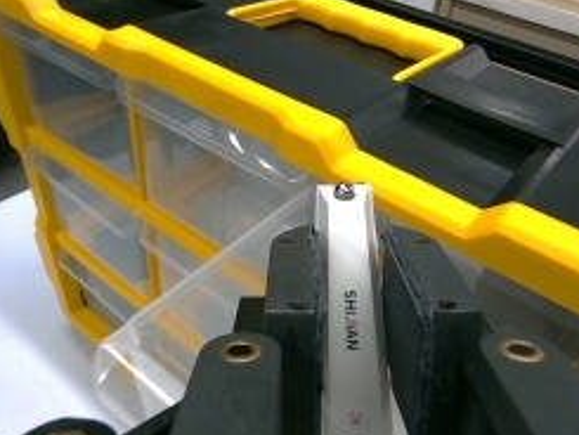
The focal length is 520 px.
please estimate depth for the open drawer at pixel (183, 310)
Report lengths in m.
0.153
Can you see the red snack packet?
no
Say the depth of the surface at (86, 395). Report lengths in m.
0.435
